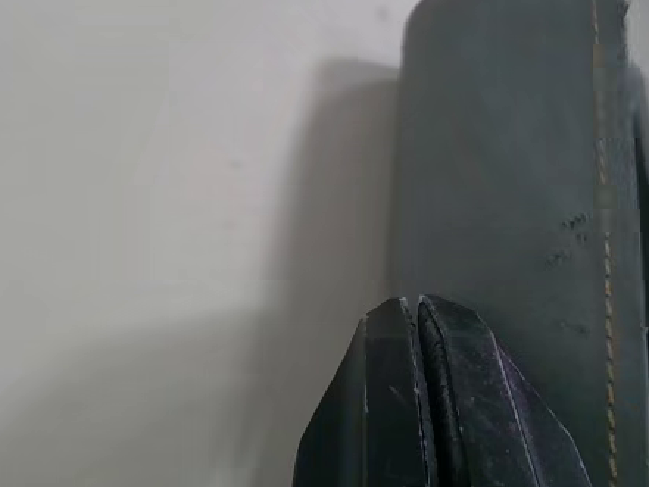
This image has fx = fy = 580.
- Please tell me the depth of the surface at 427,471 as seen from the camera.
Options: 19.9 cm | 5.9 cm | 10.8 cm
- 5.9 cm
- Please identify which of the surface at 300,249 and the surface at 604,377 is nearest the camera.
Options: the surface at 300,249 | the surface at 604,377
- the surface at 604,377
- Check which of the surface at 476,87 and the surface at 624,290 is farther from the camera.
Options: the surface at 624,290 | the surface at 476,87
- the surface at 476,87
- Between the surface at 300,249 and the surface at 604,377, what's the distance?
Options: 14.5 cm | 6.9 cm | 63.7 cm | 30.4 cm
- 6.9 cm
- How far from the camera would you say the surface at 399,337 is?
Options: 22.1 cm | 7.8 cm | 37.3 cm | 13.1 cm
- 7.8 cm
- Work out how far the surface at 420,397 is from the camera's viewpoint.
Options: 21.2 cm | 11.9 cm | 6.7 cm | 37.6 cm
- 6.7 cm
